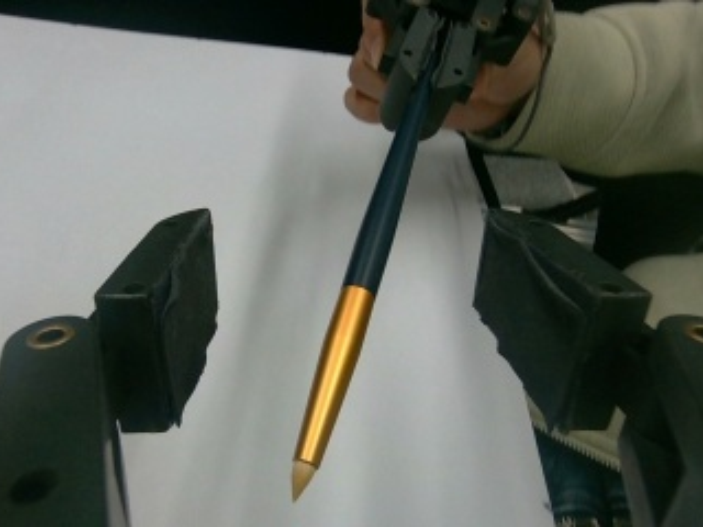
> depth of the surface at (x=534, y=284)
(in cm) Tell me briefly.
Around 8.8 cm.
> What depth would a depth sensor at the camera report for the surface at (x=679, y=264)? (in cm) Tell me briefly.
Close to 30.3 cm.
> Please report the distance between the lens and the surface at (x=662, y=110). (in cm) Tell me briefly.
Looks like 29.6 cm.
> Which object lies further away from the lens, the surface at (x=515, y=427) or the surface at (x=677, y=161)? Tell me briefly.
The surface at (x=677, y=161), by depth.
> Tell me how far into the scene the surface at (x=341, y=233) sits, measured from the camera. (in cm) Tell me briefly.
Maybe 29.6 cm.
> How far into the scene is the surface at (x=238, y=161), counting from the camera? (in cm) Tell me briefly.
Roughly 33.4 cm from the viewpoint.
